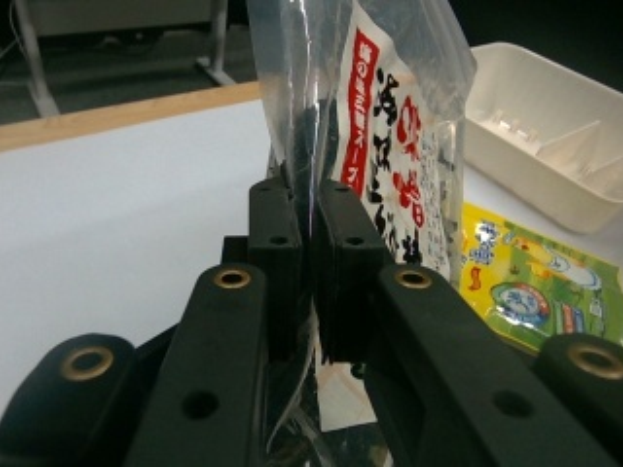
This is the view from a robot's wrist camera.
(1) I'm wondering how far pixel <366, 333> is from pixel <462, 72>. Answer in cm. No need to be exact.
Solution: Around 12 cm.
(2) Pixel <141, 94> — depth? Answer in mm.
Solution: Around 1718 mm.
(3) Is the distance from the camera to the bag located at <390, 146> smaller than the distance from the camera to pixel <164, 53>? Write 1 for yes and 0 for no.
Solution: 1
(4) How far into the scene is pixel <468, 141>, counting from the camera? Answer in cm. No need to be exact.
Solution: Around 48 cm.
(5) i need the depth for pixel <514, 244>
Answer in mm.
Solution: Around 383 mm.
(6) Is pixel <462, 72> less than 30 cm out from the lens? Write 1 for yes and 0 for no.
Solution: 1
